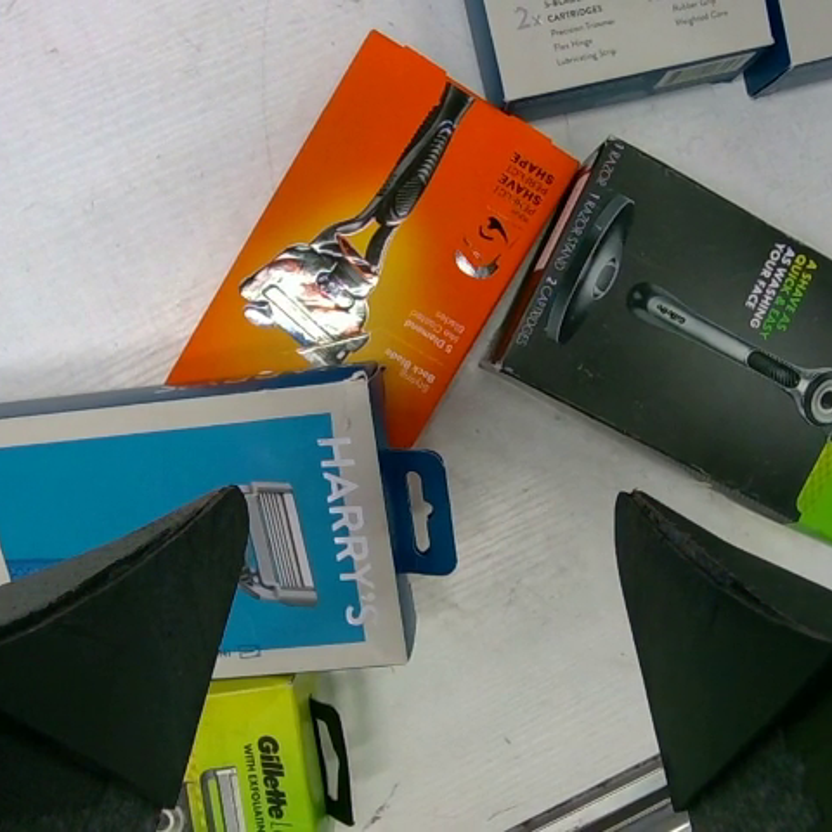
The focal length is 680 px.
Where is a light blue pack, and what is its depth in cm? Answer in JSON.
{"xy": [11, 484], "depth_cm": 24.7}
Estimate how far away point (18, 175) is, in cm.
28.3
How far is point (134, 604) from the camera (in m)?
0.097
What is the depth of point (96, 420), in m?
0.240
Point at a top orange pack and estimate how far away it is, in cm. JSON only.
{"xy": [418, 195], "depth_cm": 27.3}
